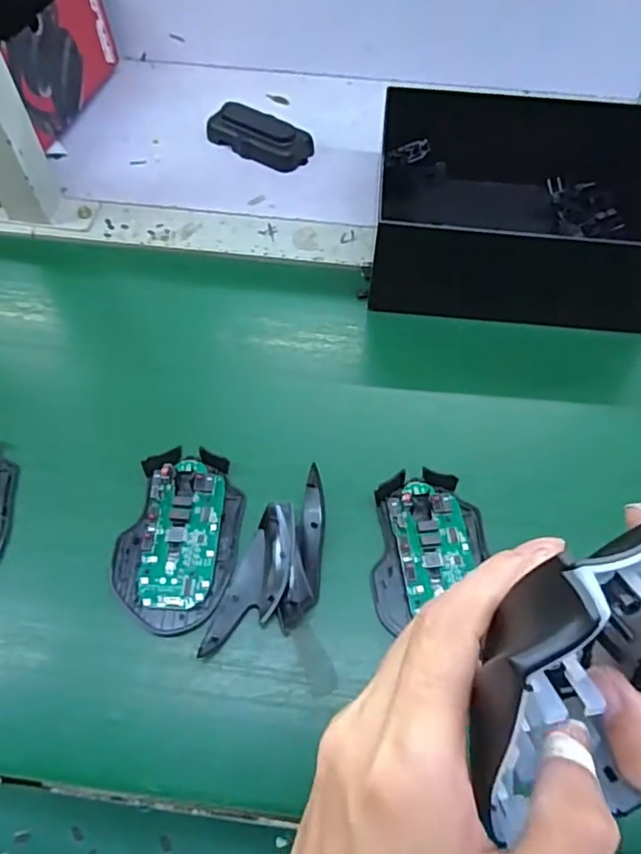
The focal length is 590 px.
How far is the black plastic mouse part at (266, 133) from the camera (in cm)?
56.8
